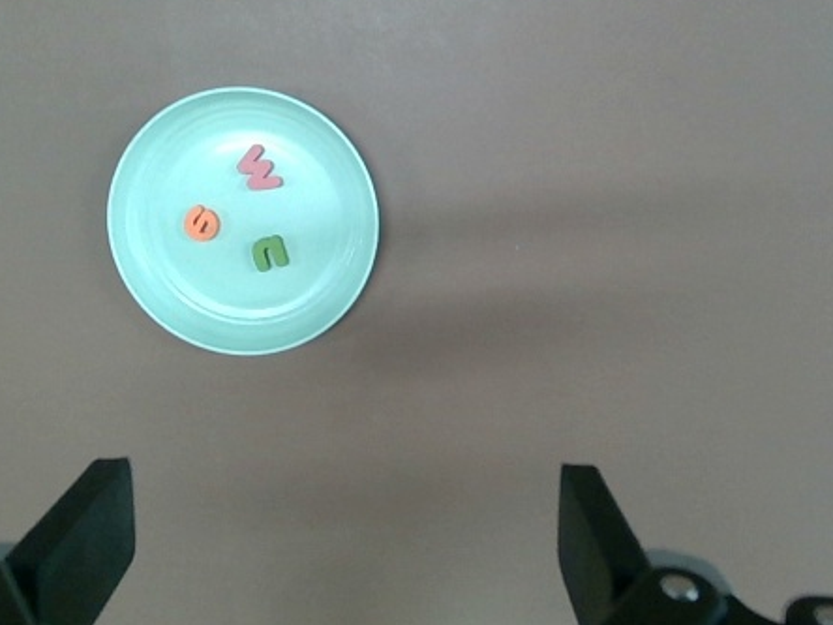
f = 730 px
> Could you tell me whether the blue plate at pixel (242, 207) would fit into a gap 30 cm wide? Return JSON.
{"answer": true}
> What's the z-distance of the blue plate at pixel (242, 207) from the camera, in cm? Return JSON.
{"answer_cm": 55.0}
